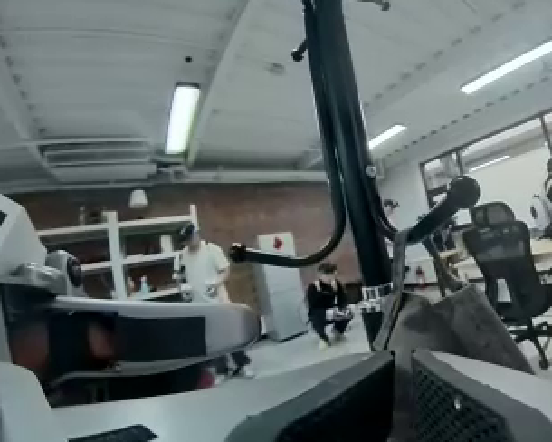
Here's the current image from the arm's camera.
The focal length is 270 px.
Between the point at (505, 13) and the point at (216, 218), what's closest to the camera? -> the point at (505, 13)
What's the camera's distance to the point at (268, 325)? -> 414 cm
How far away does the point at (435, 336) sit from the point where this was shot? -> 13 cm
What's the z-distance of the point at (408, 60) from the camera? -> 244 cm
Determine whether the point at (330, 323) is located at a distance greater than 430 cm from the camera. -> no
Give the depth of the point at (375, 62) relative to the camera. -> 251 cm
I want to know how far the point at (268, 325) is from the point at (505, 13). -> 484 cm
